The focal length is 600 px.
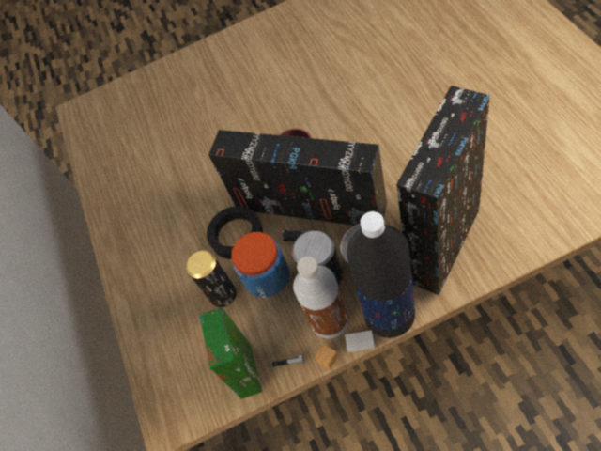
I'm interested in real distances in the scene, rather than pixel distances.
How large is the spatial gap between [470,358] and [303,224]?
71.1 centimetres

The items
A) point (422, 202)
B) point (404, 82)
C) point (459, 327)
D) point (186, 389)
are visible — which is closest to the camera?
point (422, 202)

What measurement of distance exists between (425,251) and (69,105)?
3.313 ft

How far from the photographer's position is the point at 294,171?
41.26 inches

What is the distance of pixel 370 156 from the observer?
1.004 metres

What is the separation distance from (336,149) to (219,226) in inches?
12.43

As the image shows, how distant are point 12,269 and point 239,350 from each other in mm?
466

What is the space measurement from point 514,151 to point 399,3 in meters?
0.512

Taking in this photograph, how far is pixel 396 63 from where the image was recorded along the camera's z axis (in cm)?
135.2

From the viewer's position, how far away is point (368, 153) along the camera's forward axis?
1.007 meters

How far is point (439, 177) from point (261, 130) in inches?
23.89

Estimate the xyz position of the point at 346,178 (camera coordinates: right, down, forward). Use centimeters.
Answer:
(7.7, -8.0, 102.3)

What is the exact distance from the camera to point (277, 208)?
117.9 centimetres

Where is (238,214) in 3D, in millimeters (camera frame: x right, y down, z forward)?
(-124, -22, 1204)

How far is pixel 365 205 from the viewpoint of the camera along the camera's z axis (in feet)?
3.549

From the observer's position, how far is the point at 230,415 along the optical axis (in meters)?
1.015

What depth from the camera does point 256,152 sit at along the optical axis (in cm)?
105.7

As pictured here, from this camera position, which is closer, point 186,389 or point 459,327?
point 186,389

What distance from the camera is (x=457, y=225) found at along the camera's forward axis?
0.985 meters

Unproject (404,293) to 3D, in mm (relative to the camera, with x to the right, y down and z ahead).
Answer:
(155, 102, 905)

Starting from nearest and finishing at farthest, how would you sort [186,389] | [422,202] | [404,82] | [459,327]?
[422,202], [186,389], [404,82], [459,327]
